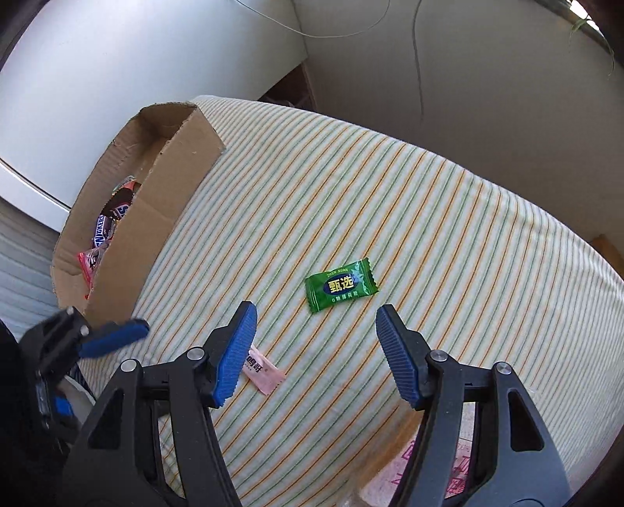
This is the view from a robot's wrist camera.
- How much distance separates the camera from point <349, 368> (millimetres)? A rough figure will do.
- Around 138 mm.
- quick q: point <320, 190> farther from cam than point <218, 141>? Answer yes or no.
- No.
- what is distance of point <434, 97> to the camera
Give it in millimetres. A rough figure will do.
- Its depth is about 388 mm.
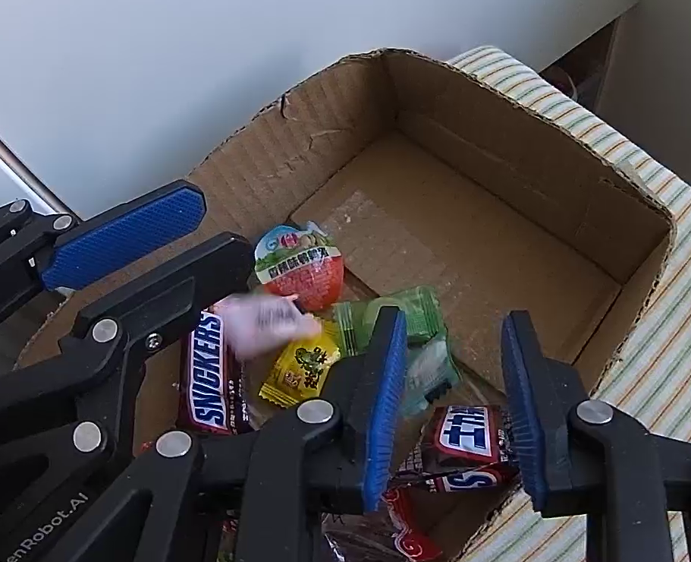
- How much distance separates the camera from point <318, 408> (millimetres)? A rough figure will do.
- Around 86 mm.
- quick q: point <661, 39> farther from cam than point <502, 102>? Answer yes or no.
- Yes.
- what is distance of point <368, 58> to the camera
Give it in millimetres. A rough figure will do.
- Its depth is about 202 mm.
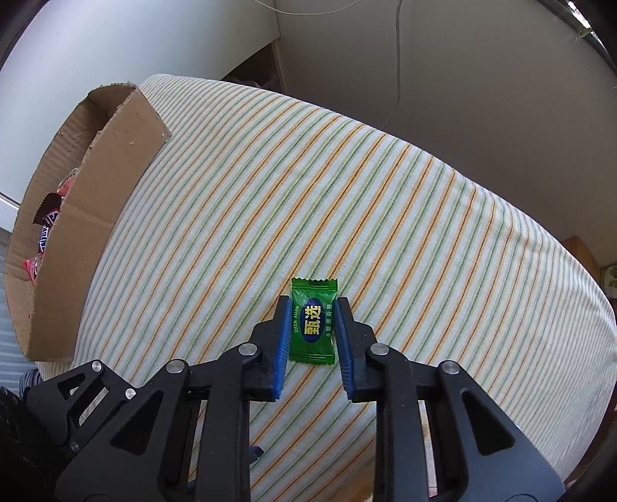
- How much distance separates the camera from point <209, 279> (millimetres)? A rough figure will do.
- Around 131 mm.
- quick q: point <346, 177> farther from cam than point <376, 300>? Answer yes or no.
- Yes.
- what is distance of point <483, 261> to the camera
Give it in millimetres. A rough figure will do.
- Its depth is about 119 mm.
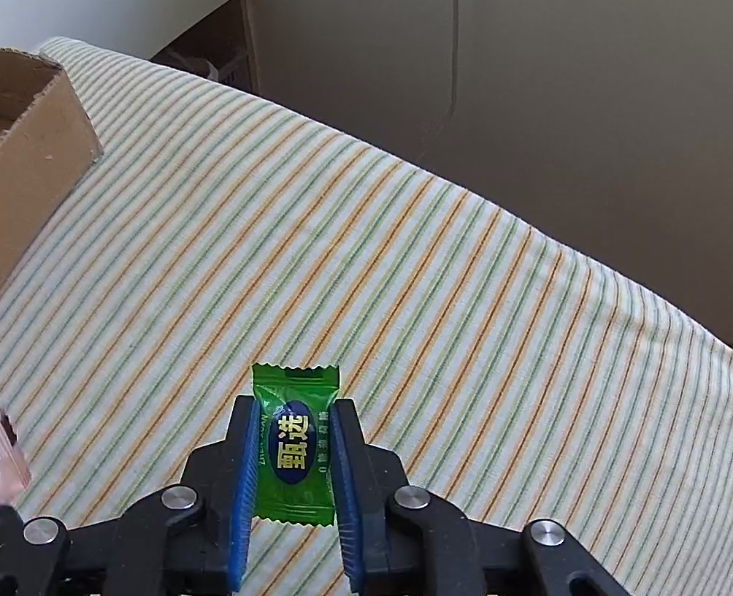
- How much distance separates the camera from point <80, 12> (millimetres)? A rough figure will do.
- Around 304 mm.
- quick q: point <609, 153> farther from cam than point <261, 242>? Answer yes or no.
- Yes.
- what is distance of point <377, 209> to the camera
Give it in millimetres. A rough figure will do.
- Its depth is about 207 mm.
